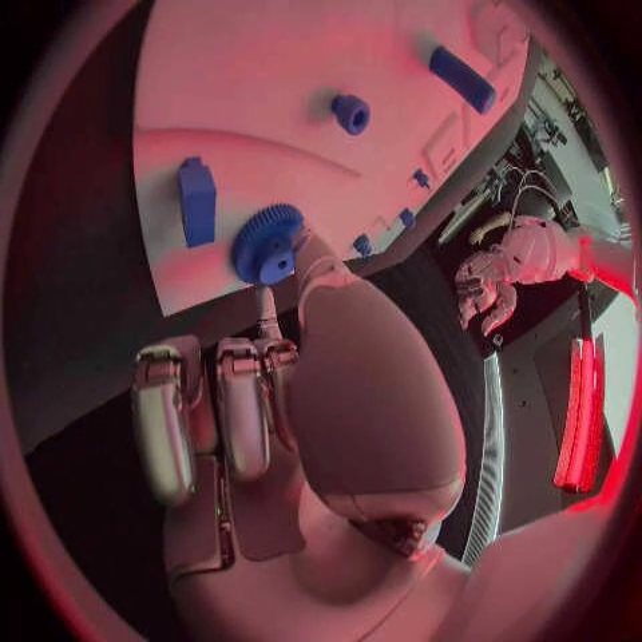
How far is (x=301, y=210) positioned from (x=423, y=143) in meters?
0.14

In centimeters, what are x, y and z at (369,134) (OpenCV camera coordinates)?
(3.3, -9.3, 8.6)

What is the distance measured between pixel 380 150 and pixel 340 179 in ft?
0.12

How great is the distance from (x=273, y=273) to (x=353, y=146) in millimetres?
88

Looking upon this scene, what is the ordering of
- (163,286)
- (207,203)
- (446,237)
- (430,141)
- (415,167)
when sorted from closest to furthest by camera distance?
(207,203)
(163,286)
(430,141)
(415,167)
(446,237)

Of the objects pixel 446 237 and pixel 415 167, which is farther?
pixel 446 237

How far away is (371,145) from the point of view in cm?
9.6

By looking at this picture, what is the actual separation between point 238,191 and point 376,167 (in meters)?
0.11

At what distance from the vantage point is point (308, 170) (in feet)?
0.31

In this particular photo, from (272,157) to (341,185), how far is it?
6.7cm

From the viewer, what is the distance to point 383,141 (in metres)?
0.10

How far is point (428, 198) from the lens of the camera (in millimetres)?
266

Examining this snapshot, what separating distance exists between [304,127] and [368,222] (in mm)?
164

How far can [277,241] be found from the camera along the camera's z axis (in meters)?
0.11

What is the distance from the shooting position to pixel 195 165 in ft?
0.17

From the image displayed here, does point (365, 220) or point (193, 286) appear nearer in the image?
point (193, 286)

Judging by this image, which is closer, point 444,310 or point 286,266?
point 286,266

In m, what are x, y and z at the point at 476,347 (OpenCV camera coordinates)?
(2.017, 0.268, 1.718)

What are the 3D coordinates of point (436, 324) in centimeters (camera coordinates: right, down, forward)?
(108.8, 2.7, 141.4)

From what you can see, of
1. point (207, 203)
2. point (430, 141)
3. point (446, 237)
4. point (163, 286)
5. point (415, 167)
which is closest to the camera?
point (207, 203)

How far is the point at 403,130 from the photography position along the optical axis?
9.7cm

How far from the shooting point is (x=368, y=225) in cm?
21.5

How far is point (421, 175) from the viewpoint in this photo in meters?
0.17
